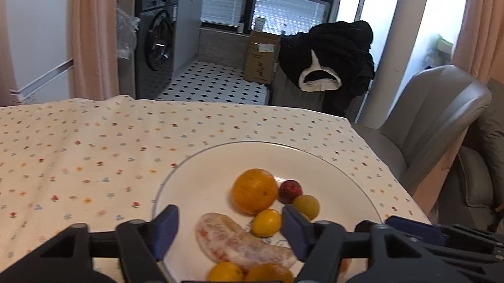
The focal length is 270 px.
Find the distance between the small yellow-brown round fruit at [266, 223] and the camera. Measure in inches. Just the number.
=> 8.7
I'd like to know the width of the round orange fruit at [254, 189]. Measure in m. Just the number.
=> 0.043
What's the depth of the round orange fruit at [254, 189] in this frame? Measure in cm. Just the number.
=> 23.1
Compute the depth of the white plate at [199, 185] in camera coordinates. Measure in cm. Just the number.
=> 24.8
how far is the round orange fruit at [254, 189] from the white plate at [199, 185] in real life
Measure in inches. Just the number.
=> 2.1
